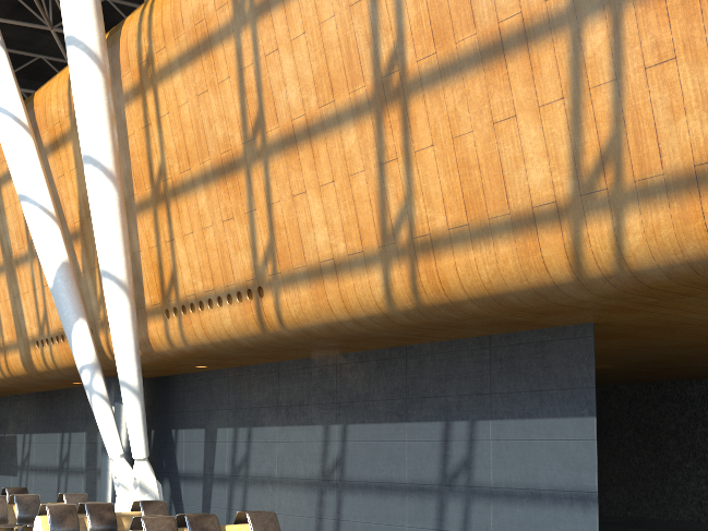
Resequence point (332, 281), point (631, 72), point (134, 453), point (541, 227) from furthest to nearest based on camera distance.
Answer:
point (134, 453) → point (332, 281) → point (541, 227) → point (631, 72)

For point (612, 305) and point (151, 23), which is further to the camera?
point (151, 23)

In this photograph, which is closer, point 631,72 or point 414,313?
point 631,72

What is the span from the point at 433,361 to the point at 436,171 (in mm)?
3591

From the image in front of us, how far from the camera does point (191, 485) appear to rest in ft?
57.7

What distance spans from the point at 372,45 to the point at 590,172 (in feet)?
10.3

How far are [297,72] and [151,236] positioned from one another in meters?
4.57

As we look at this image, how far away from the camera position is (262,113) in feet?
39.7

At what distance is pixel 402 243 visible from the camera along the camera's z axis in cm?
1038

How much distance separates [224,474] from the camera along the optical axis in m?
16.7

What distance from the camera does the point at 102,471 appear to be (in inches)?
748

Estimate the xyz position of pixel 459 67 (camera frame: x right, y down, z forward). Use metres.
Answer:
(1.02, -1.90, 9.40)

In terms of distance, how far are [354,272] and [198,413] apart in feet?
25.1

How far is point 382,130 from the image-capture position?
10405 millimetres

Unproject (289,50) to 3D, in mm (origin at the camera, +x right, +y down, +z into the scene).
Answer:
(-744, -2496, 11506)

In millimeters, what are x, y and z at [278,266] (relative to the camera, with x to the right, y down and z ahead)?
(-951, 22, 12283)

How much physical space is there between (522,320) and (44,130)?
34.5 ft

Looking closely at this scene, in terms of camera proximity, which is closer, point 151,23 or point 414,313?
point 414,313

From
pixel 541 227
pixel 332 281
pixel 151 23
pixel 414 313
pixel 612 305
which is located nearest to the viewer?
pixel 541 227

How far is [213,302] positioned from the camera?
13683 millimetres

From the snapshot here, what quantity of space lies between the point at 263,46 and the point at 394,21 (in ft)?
7.86

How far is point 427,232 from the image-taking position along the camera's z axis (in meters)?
10.1

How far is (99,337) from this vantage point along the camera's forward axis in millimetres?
16902
